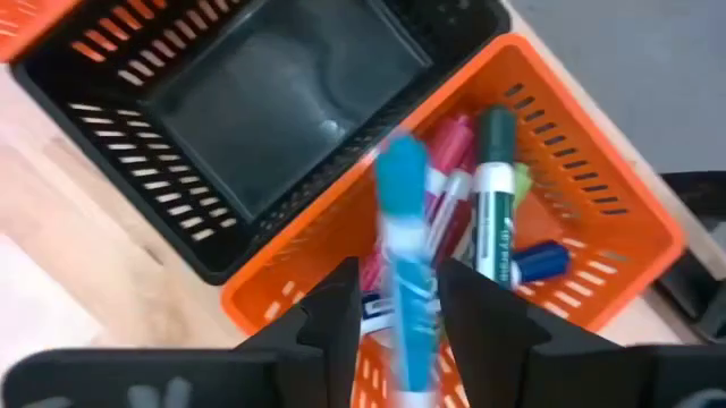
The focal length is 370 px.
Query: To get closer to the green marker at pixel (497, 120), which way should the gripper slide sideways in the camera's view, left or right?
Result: right
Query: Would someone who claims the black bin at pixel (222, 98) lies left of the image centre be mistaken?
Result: no
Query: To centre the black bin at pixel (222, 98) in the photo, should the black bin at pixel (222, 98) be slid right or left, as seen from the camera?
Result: right
